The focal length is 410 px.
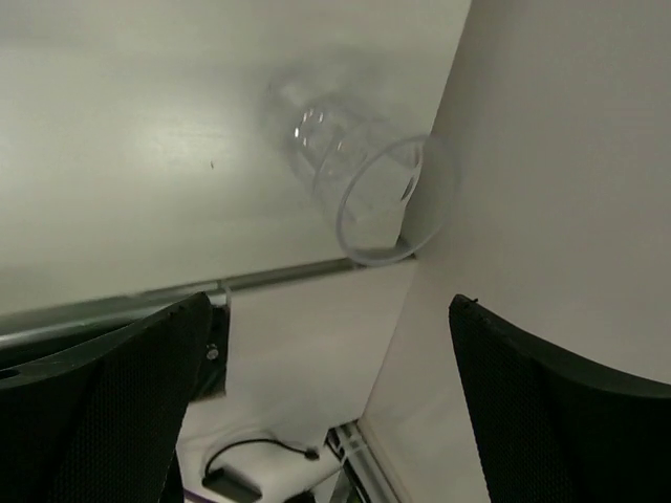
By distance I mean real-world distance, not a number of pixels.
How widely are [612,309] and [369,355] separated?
284mm

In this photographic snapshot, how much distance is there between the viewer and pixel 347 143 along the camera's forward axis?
0.24 metres

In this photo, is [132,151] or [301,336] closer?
[132,151]

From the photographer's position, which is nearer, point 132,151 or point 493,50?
point 132,151

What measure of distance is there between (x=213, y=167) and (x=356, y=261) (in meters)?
0.16

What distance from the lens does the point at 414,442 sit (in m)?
0.47

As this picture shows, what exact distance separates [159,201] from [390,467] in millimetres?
439

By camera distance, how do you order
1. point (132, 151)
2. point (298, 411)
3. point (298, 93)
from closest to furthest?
1. point (132, 151)
2. point (298, 93)
3. point (298, 411)

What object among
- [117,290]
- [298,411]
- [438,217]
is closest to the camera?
[117,290]

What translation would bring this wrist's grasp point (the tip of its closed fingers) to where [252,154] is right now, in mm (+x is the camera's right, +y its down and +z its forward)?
(-55, -81, 122)

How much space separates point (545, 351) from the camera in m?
0.09

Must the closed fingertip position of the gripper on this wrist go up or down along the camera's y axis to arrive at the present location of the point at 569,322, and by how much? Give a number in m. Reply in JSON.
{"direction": "down", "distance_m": 0.032}

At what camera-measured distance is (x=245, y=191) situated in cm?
28.5

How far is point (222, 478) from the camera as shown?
47.8 centimetres

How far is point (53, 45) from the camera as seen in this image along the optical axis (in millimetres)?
190

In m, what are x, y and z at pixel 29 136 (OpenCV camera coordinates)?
(-0.160, -0.057, 0.206)

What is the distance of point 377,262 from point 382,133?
0.17 meters

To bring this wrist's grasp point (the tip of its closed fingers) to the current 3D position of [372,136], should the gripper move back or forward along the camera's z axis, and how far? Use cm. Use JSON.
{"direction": "forward", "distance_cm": 9.0}

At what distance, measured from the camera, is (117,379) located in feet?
0.29

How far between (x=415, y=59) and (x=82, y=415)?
28.5cm

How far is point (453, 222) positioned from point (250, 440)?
332 mm

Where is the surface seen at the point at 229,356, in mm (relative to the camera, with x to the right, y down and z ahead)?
(-103, 96, 365)

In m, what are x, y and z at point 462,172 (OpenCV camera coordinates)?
(0.099, -0.064, 0.346)

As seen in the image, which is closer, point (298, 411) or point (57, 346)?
point (57, 346)

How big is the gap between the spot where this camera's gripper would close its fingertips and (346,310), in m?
0.27

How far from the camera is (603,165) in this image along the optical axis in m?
0.25

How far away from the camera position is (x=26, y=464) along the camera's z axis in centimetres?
6.5
